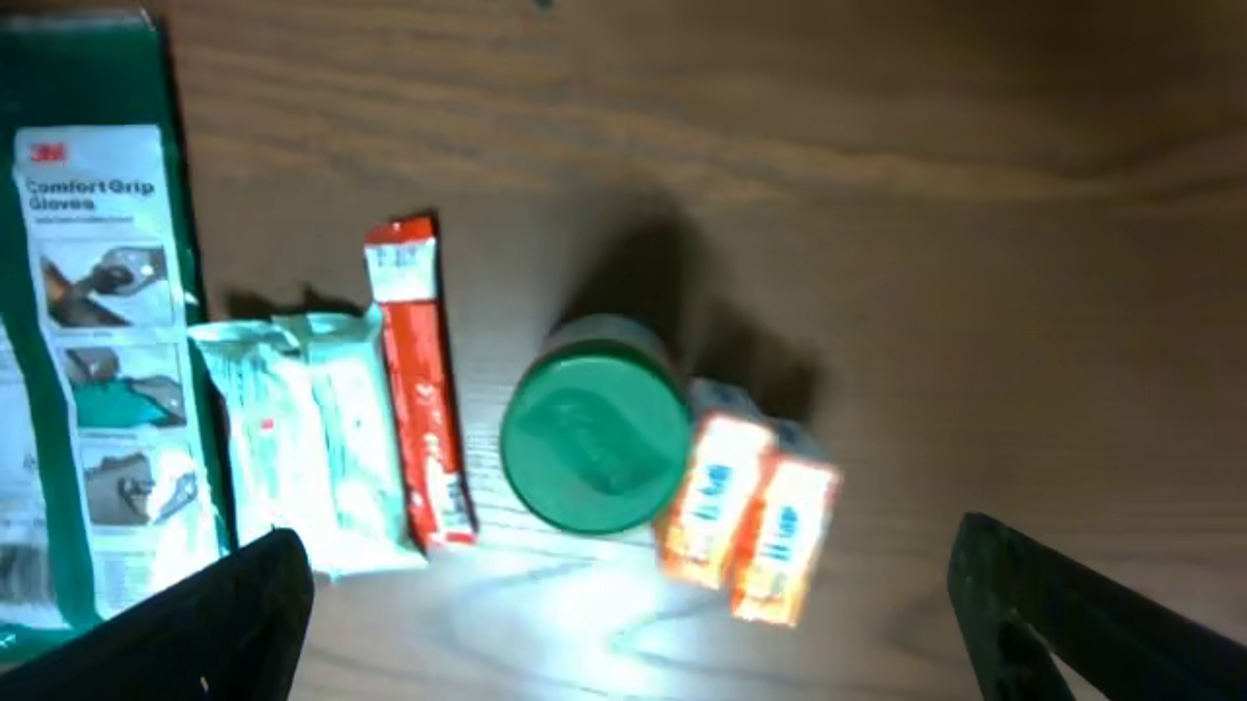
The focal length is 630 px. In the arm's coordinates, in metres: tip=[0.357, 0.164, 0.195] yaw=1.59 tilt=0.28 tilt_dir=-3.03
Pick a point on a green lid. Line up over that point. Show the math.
Green lid: at (595, 425)
Where the gripper would land: (627, 401)
Gap right in the image ≈ -0.010 m
Gap up in the image ≈ -0.008 m
Image right, in the arm's axes = (cos(yaw), sin(yaw)) = (cos(1.59), sin(1.59)) = (-0.019, 1.000)
Image up, in the arm's axes = (-sin(yaw), cos(yaw)) = (-1.000, -0.019)
Move = gap right · image right + gap up · image up = -0.010 · (-0.019, 1.000) + (-0.008) · (-1.000, -0.019) = (0.008, -0.010) m
Goal = tip + move = (0.357, 0.164) + (0.008, -0.010) = (0.365, 0.154) m
Distance to move = √(0.008² + (-0.010)²) = 0.013 m
Lined up before the move (within 0.02 m)? 0.013 < 0.02, so yes
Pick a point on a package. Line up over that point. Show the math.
Package: at (297, 368)
Where the gripper would land: (627, 401)
Gap right in the image ≈ -0.144 m
Gap up in the image ≈ -0.003 m
Image right, in the arm's axes = (cos(yaw), sin(yaw)) = (cos(1.59), sin(1.59)) = (-0.019, 1.000)
Image up, in the arm's axes = (-sin(yaw), cos(yaw)) = (-1.000, -0.019)
Move = gap right · image right + gap up · image up = -0.144 · (-0.019, 1.000) + (-0.003) · (-1.000, -0.019) = (0.006, -0.144) m
Goal = tip + move = (0.357, 0.164) + (0.006, -0.144) = (0.363, 0.020) m
Distance to move = √(0.006² + (-0.144)²) = 0.144 m
Lined up before the move (within 0.02 m)? 0.144 ≥ 0.02, so no
